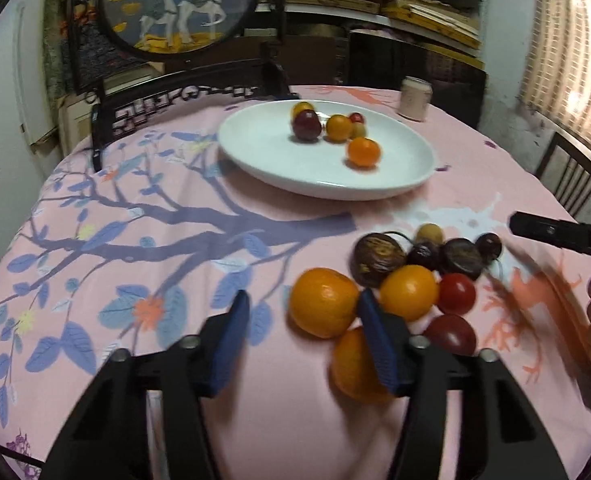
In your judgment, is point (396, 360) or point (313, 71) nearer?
point (396, 360)

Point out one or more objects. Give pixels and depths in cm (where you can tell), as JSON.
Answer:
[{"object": "white plate", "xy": [263, 164]}, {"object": "orange", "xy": [324, 302], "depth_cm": 12.1}, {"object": "pink tablecloth", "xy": [141, 225], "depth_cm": 19.6}]

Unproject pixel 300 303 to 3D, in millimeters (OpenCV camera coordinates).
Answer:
(2, 32, 122)

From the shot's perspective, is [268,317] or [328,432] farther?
[268,317]

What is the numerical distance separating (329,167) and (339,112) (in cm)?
15.8

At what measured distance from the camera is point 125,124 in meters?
0.322

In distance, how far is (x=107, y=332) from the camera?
12.5cm

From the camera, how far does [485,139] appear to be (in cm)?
39.1

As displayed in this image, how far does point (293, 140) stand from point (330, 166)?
76 millimetres

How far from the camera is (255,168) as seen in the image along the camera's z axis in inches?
7.61

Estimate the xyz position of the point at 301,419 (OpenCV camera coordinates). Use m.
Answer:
(0.002, 0.093, 0.104)

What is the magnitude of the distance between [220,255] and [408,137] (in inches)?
11.17

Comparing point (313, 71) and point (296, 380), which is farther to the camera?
point (313, 71)

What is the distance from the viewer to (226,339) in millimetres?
84

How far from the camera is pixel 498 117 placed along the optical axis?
1047mm

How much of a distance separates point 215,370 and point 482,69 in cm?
186.0

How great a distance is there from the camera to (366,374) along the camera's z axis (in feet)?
0.321

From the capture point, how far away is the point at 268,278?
0.545 ft
